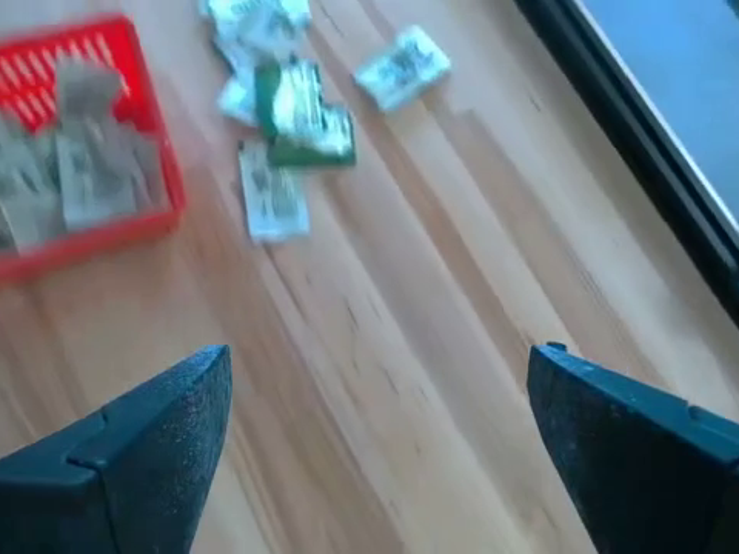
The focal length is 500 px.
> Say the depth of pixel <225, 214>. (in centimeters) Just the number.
28.9
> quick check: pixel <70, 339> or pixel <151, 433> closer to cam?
pixel <151, 433>
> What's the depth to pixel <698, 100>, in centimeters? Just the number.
131.5
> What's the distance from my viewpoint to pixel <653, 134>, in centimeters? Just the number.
32.1
